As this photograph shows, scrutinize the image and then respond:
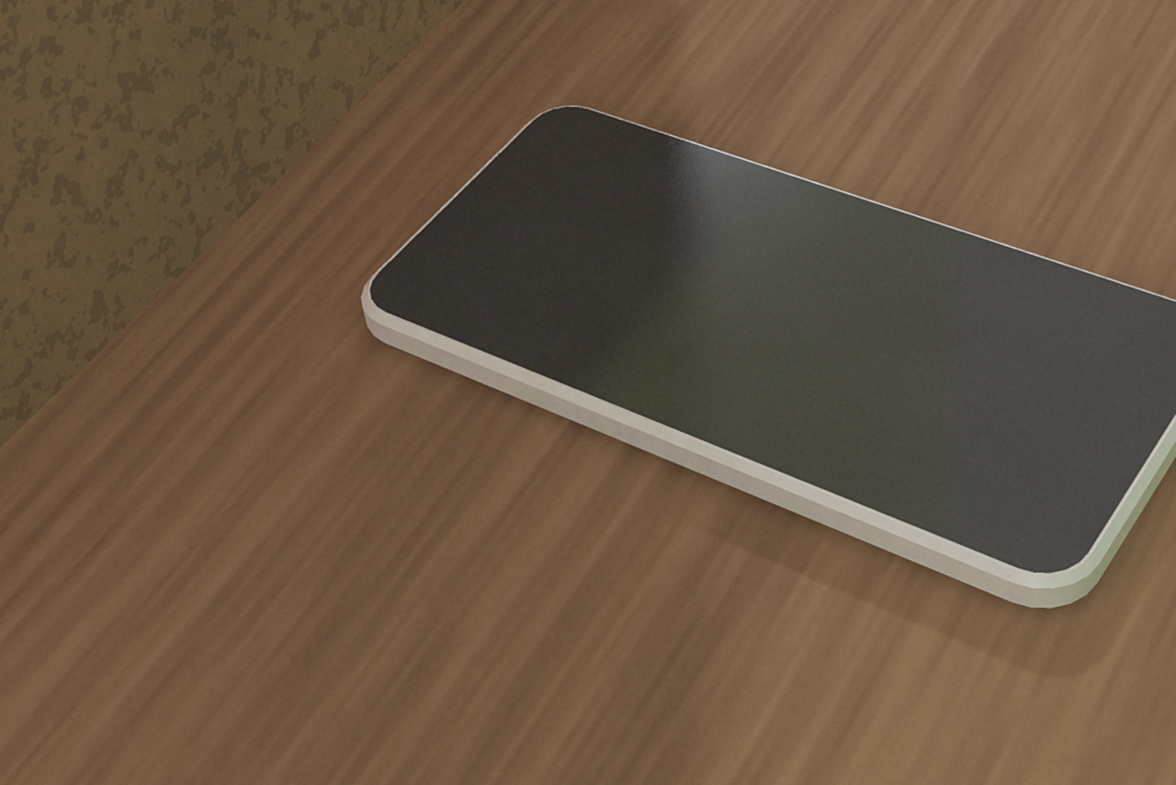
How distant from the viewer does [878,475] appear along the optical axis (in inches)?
13.93

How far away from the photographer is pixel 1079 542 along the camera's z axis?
13.34 inches

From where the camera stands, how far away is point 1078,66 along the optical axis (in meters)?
0.440

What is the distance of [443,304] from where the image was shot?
1.302 ft

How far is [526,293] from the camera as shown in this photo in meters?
0.396

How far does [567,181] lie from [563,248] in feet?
0.067

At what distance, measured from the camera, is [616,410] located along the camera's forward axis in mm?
372

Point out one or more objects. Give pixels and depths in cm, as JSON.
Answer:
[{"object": "phone", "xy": [802, 347], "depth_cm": 37.8}]

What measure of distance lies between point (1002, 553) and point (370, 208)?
0.527ft

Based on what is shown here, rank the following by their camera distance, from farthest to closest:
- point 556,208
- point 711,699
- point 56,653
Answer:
point 556,208 > point 56,653 > point 711,699

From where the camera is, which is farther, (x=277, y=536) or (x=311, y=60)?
(x=311, y=60)

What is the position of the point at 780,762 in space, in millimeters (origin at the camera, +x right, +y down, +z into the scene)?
(30, 58, 325)

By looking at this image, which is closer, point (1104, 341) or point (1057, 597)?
point (1057, 597)

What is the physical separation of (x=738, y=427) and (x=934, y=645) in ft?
0.177

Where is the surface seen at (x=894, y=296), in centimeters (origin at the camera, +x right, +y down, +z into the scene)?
(5.7, -1.8, 38.5)

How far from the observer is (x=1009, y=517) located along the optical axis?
344mm

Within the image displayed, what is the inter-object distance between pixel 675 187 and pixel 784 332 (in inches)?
1.88

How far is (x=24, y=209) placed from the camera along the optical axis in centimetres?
38.0
